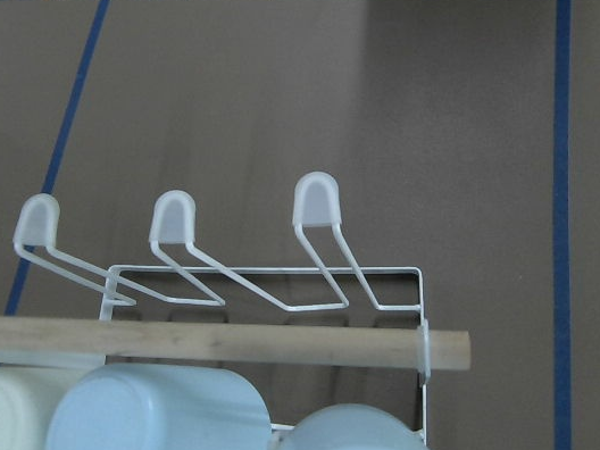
The point at x=283, y=341 sits 191 millimetres from the camera.
Taking the point at x=273, y=166 as the reference, the point at x=130, y=10 is farther away by 73 millimetres.
Taking depth into account, the point at x=418, y=17 and the point at x=130, y=10 are 259 millimetres apart.
Comparing how far the point at x=102, y=21 and the point at x=418, y=17 are from the camera, the nearer is the point at x=418, y=17.
The point at x=21, y=156 and the point at x=557, y=391 differ in depth, and the closer of them is the point at x=557, y=391.
